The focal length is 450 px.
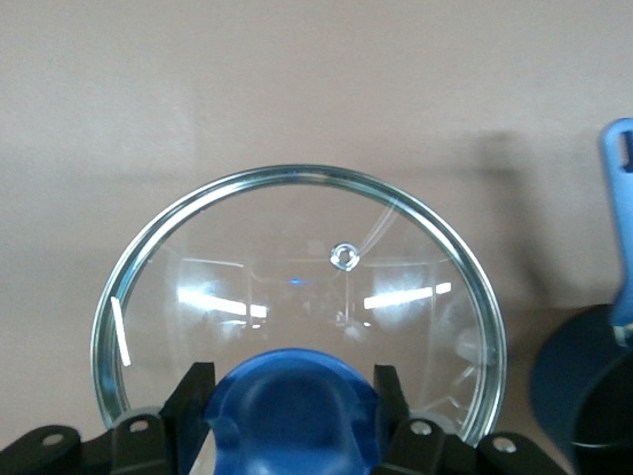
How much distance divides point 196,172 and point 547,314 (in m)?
0.353

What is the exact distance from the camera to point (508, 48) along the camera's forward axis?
0.374 metres

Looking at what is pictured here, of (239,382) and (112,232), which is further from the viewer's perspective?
(112,232)

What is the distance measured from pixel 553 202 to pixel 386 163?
0.518 feet

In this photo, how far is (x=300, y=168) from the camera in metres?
0.183

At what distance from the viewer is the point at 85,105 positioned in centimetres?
37.9

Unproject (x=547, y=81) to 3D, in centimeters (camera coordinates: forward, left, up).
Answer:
(37.9, -20.1, 13.5)

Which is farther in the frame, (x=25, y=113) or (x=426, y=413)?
(x=25, y=113)

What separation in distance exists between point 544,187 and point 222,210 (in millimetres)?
285

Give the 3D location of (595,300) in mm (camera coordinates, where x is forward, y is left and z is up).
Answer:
(418, -266, -60)

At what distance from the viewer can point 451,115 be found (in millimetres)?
384

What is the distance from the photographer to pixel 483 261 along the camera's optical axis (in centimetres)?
41.0

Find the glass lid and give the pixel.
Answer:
(294, 286)

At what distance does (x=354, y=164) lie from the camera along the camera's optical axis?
0.391m

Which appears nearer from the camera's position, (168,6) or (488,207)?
(168,6)

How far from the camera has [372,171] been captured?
0.392 m

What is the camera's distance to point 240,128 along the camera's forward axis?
384mm

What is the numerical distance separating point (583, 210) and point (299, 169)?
33.3 cm
